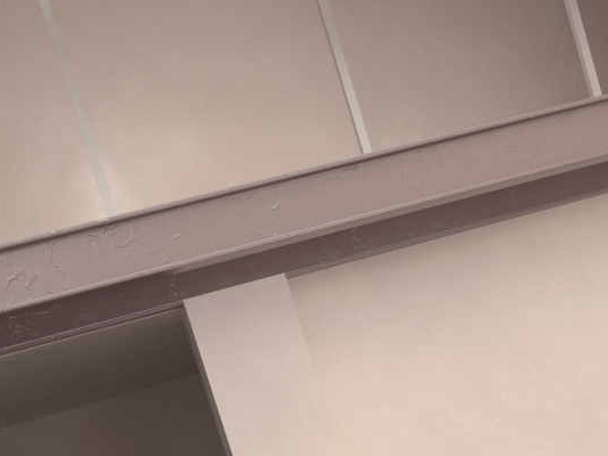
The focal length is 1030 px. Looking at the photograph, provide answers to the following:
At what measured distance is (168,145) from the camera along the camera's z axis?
6.25 meters

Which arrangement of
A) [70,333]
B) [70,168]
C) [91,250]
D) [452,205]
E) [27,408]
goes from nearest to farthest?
[91,250] → [70,333] → [452,205] → [27,408] → [70,168]

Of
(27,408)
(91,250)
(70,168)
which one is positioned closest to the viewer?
(91,250)

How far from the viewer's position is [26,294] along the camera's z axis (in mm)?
3441

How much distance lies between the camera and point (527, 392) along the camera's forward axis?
429 centimetres

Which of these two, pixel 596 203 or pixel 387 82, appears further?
pixel 387 82

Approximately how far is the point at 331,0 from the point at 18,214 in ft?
7.10

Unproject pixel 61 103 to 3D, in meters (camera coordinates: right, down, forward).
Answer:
(-1.31, -0.63, 6.23)

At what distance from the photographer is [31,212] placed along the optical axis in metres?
6.06

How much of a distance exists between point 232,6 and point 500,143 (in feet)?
10.0

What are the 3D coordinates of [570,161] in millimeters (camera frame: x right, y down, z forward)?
(931, -232, 3750)

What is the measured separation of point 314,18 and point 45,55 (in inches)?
59.4

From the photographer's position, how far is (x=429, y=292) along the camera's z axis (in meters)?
4.34

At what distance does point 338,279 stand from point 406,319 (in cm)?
32

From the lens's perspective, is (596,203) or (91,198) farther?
(91,198)

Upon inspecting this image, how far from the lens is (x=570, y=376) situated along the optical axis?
4328 millimetres

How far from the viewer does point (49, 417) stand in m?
6.36

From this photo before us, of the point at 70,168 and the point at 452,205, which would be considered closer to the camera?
the point at 452,205

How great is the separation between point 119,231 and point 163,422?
3.14 meters

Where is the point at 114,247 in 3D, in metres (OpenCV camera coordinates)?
(-0.60, 0.07, 3.51)

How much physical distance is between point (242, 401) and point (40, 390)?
1665 mm

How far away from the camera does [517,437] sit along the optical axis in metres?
4.24

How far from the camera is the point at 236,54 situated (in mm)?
6427
